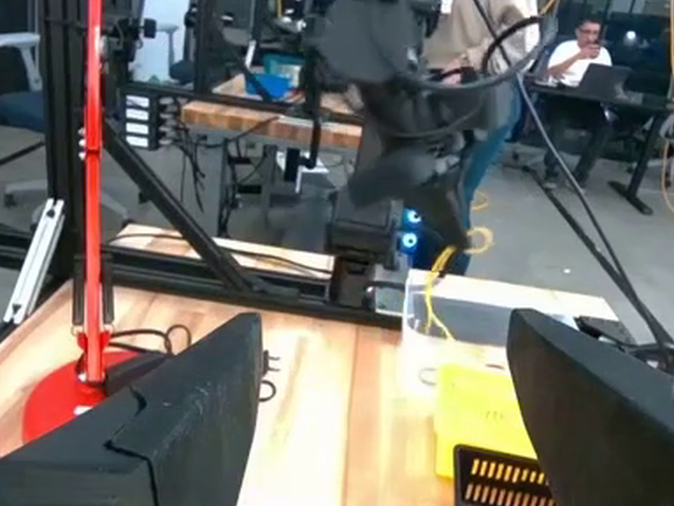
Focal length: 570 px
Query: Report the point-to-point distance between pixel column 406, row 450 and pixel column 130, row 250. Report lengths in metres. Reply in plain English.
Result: Estimated: 0.47 m.
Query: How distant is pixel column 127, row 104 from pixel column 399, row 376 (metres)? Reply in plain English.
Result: It's about 1.50 m.
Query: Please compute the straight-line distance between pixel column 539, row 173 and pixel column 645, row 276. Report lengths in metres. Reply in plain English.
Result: It's about 1.57 m.
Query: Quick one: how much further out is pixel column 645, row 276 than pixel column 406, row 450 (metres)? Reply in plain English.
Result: Approximately 2.52 m.
